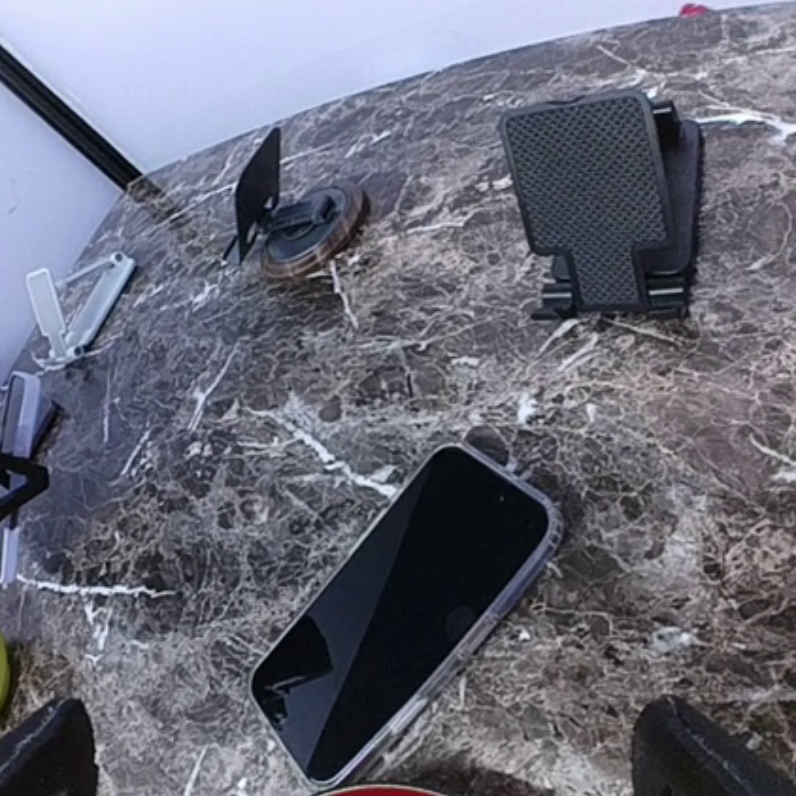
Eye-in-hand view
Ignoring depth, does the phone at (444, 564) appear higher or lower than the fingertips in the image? higher
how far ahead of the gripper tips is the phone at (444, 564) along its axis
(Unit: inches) 5.5 in
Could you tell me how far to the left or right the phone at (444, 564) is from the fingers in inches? 1.2 in right
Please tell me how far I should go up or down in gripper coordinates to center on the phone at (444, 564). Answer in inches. 2.9 in down
